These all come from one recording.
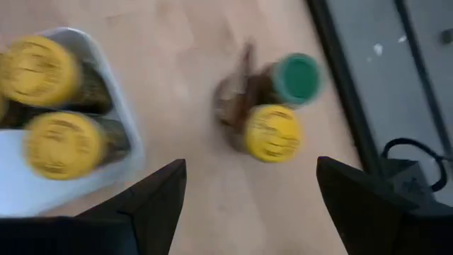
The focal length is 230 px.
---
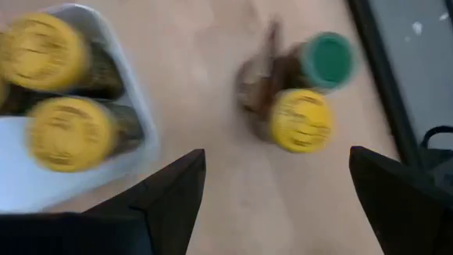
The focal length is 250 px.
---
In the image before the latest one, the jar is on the left.
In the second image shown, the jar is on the left.
